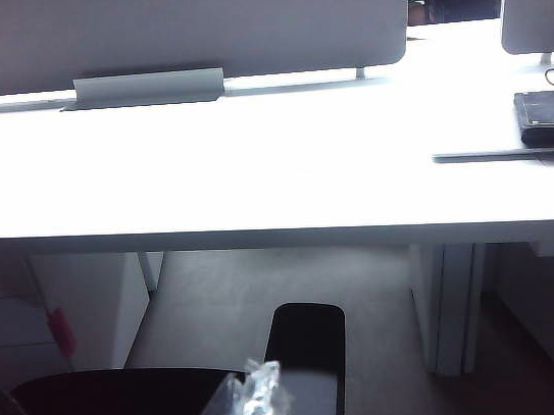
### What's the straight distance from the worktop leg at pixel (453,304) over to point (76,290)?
It comes to 89.1 cm.

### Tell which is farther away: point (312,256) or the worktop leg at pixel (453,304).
Point (312,256) is deeper.

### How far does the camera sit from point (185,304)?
I'd estimate 157.6 cm.

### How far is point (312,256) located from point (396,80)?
Best guess: 86.7 cm.

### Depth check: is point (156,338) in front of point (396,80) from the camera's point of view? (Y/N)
N

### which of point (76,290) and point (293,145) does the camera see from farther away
My answer is point (76,290).

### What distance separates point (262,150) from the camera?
It's about 72.0 cm away.

